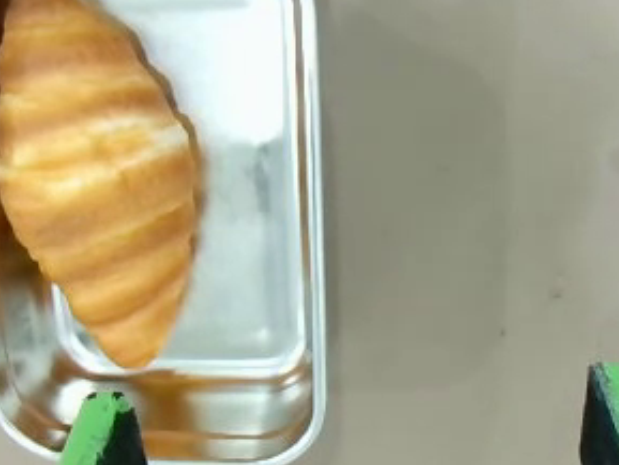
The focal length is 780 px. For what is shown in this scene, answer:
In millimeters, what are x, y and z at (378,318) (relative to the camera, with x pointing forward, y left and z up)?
(304, -27, -34)

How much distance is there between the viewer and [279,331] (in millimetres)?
312

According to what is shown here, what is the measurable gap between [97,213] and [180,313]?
6.9 centimetres

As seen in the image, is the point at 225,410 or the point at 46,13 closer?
the point at 46,13

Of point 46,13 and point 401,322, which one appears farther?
point 401,322

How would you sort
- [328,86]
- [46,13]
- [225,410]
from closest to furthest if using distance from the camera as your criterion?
1. [46,13]
2. [328,86]
3. [225,410]

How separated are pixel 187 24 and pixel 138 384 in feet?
0.492

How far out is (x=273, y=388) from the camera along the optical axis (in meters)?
0.318

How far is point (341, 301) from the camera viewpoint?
30.4 centimetres

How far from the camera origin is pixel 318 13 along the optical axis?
278 mm

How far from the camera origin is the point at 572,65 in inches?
10.68

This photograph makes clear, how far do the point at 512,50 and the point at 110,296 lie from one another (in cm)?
17.2

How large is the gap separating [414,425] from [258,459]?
0.066 metres

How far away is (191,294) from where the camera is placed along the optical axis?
1.022ft

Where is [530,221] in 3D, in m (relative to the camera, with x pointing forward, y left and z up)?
(0.287, -0.084, 0.004)

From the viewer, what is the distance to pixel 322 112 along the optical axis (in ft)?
0.942

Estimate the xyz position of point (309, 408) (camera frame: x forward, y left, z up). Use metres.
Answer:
(0.305, 0.001, -0.070)

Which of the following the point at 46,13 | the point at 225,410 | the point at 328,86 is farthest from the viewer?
the point at 225,410

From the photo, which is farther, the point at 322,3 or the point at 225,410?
the point at 225,410

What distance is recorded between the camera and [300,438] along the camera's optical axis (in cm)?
30.3

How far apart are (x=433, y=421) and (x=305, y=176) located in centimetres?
11.5

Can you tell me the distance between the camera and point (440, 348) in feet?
0.998

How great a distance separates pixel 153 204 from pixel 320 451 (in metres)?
0.129
